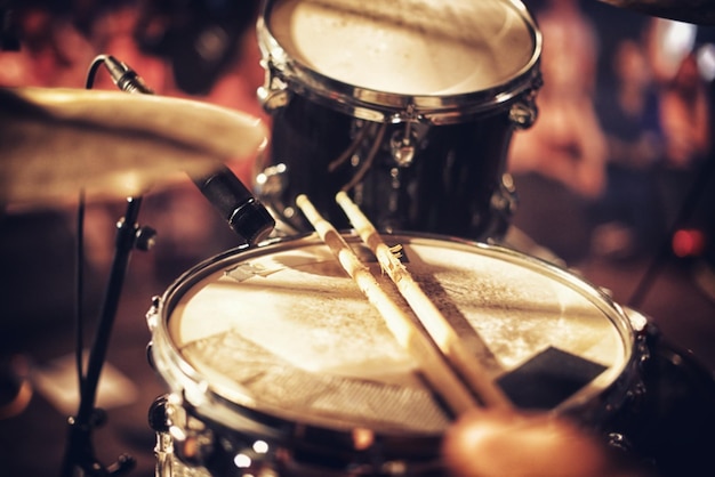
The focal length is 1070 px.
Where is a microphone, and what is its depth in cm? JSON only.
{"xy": [215, 180], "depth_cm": 88.2}
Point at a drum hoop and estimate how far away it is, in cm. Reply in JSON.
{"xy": [288, 420], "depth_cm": 73.4}
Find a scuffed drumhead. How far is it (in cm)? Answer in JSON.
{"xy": [350, 346], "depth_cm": 82.5}
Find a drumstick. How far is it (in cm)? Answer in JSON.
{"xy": [394, 317], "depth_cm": 81.3}
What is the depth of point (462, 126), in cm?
107.6
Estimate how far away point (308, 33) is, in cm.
112.4
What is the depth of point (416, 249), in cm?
99.1
